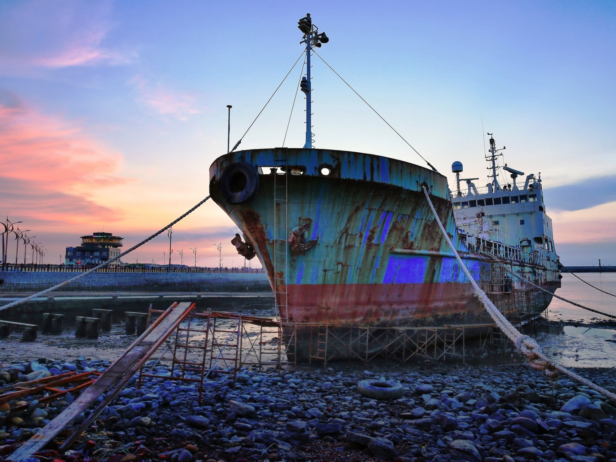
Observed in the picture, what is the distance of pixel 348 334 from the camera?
414 inches

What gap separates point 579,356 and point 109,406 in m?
17.5

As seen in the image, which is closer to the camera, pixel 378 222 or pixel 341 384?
pixel 341 384

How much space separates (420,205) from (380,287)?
292 centimetres

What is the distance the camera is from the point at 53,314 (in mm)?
19052

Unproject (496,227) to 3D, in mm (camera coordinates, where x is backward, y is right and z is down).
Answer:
(-27991, 14668, -270)

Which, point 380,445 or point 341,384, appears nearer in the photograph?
point 380,445

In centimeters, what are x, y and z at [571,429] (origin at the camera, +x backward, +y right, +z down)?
(-579, 427, 320)

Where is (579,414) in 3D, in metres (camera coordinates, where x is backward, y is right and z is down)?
(-6.56, 4.96, 3.36)

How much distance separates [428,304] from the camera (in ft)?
40.3

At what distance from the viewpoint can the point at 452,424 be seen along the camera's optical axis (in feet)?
19.2

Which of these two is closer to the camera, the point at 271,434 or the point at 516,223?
the point at 271,434

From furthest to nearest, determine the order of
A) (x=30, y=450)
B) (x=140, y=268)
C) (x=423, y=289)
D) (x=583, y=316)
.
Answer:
1. (x=140, y=268)
2. (x=583, y=316)
3. (x=423, y=289)
4. (x=30, y=450)

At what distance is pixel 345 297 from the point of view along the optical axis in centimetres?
1039

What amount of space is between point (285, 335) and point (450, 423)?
552 centimetres

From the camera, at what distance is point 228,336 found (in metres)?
18.7

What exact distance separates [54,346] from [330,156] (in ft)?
45.5

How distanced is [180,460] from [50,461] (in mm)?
1474

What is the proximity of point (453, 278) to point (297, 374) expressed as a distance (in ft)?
24.2

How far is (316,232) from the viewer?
10.0 m

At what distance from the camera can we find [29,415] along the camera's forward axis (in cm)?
570

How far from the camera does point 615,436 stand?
5.64 m

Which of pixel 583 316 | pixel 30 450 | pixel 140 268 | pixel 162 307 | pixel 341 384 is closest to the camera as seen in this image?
pixel 30 450
